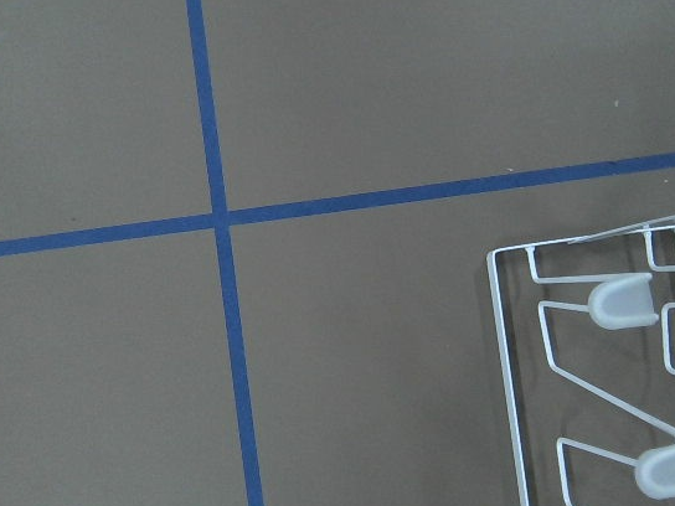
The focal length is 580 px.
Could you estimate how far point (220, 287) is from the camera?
39.2cm

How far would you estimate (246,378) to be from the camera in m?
0.387

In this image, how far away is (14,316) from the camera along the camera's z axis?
1.283 feet

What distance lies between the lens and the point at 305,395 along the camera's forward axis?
385 mm

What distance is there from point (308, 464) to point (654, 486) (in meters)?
0.221

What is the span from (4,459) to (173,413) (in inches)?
4.63

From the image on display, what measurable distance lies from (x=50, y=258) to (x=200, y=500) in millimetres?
193

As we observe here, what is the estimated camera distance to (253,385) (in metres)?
0.386

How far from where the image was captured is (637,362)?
0.384 m

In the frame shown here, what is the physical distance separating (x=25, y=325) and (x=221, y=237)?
145 millimetres

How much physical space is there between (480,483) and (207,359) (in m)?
0.201

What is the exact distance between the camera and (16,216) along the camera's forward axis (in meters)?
0.396

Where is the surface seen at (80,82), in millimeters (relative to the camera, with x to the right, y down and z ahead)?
(-178, -118, 403)

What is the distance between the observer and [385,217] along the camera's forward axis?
394mm

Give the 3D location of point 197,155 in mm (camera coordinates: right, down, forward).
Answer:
(-96, -67, 399)

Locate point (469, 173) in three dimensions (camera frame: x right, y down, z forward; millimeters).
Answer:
(91, -55, 396)

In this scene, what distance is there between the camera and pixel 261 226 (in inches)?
15.52

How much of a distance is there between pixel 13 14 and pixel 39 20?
0.063ft
